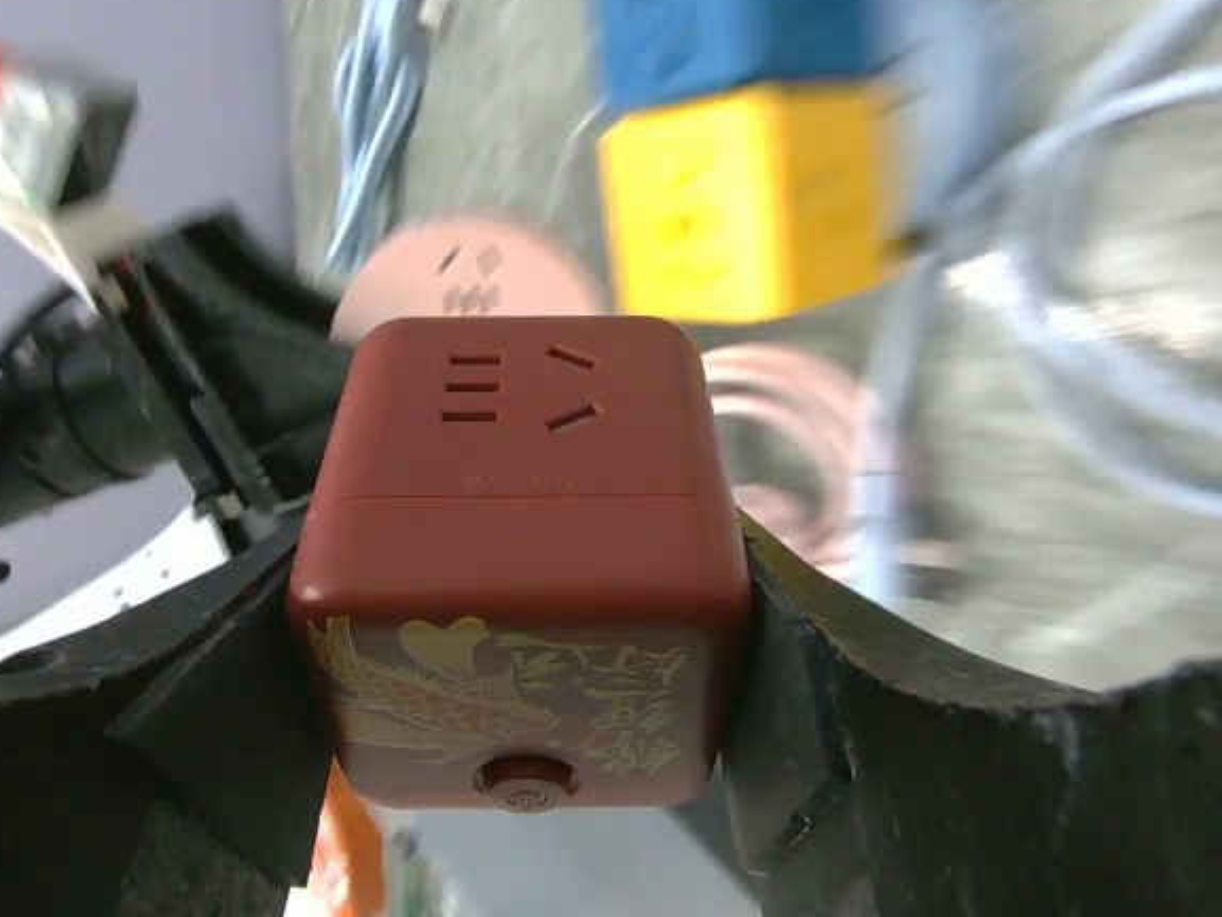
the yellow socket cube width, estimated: 7.9 cm
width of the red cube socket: 5.2 cm
